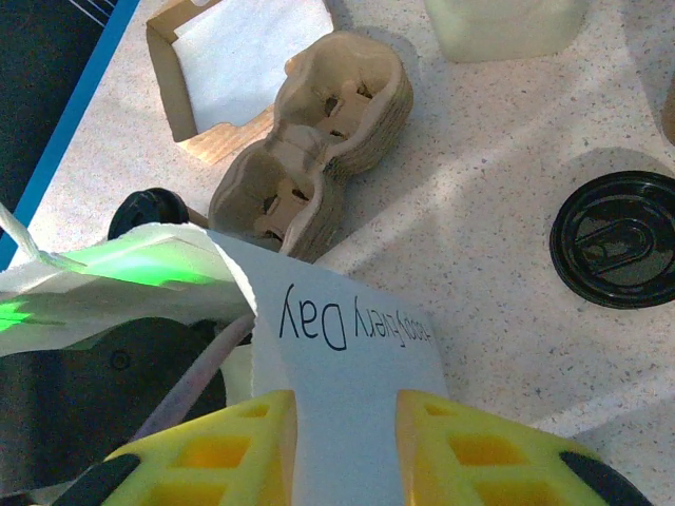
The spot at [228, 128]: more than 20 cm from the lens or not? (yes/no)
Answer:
yes
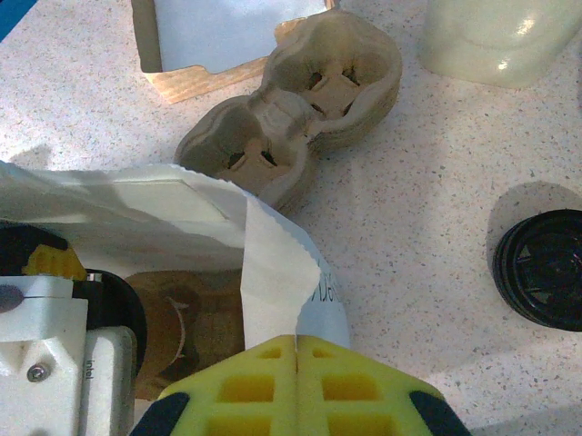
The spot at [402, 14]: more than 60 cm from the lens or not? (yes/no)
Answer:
no
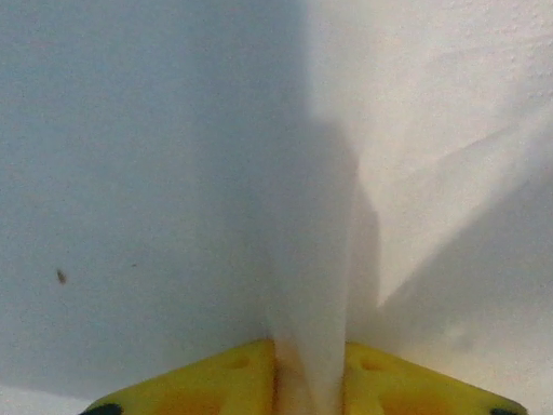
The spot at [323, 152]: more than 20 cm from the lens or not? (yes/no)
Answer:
no
